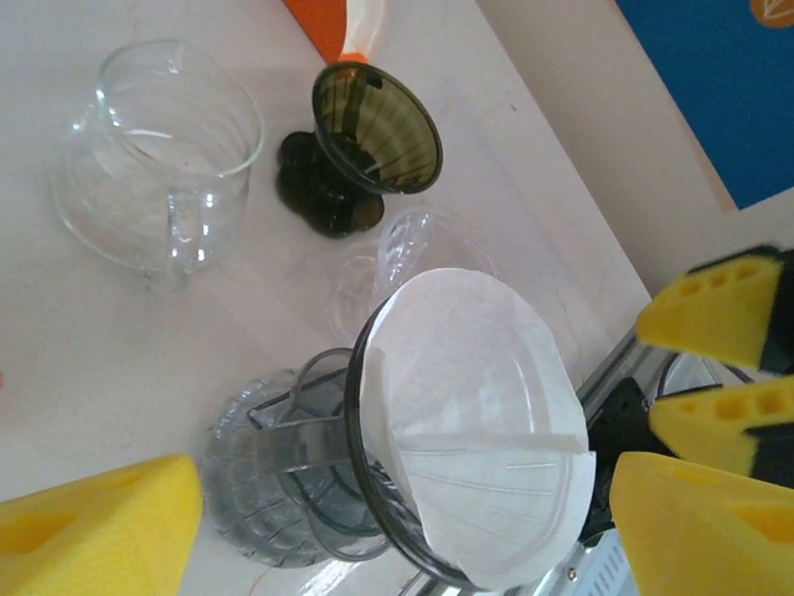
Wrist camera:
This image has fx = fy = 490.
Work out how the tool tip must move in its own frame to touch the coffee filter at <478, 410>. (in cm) right: 2.9 / down: 5.1 / forward: 8.5
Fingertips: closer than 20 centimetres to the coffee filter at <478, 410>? yes
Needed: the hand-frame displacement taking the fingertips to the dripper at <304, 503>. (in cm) left: 4.1 / down: 9.4 / forward: 7.7
